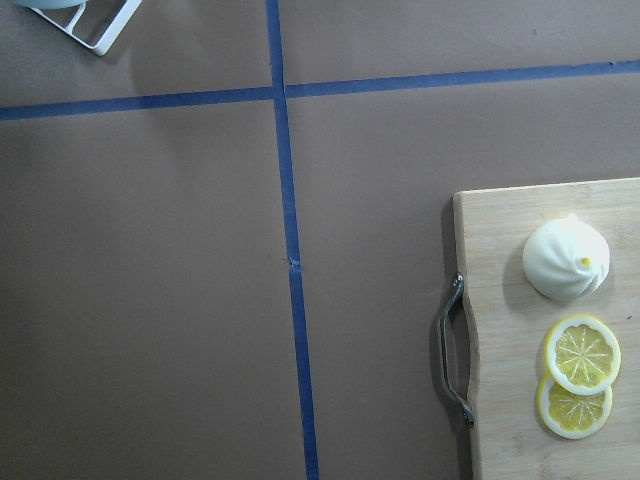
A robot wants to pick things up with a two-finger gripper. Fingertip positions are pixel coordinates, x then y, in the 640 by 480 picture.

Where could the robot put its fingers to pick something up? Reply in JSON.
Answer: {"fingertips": [[556, 313], [561, 206]]}

